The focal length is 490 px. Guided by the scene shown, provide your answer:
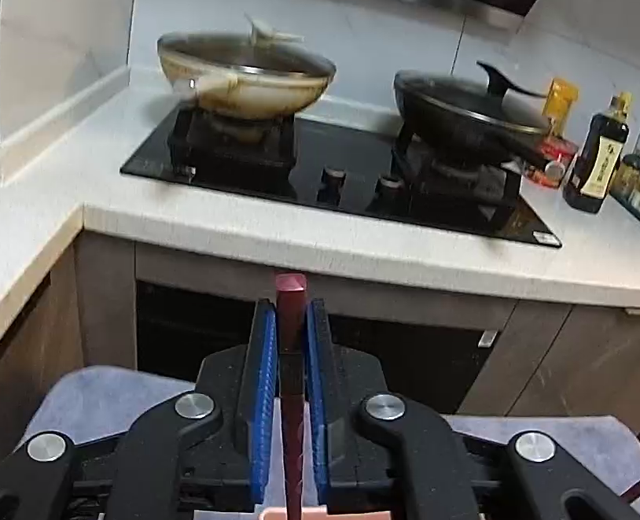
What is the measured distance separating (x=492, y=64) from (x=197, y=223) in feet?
2.836

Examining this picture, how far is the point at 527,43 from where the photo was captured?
1055 millimetres

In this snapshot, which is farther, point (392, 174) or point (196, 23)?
point (196, 23)

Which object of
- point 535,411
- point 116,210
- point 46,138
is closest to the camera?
point 116,210

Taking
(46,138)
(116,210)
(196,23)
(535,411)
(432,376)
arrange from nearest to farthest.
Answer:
1. (116,210)
2. (46,138)
3. (432,376)
4. (535,411)
5. (196,23)

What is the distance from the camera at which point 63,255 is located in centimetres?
59.7

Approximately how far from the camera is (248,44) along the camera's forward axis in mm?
754

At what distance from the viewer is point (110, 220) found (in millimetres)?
612

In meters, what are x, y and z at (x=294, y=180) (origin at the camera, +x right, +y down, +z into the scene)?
(-0.043, -0.133, 0.801)

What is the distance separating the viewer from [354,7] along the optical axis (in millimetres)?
1001

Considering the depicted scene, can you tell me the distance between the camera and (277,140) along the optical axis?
0.875 m

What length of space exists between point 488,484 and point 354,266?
23.50 inches

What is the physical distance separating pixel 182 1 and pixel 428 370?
94.8 cm

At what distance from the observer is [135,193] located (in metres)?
0.650

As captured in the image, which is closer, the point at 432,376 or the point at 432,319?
the point at 432,319

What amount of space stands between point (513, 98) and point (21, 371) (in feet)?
3.042

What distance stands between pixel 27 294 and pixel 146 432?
1.651 ft

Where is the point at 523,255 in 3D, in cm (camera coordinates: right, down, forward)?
(33.3, 0.1, 74.6)

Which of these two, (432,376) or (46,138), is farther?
(432,376)

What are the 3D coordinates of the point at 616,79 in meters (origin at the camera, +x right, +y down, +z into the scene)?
(0.847, -0.466, 1.104)

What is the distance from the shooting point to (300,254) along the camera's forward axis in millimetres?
650

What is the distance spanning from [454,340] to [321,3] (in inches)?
30.70

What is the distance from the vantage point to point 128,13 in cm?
95.3
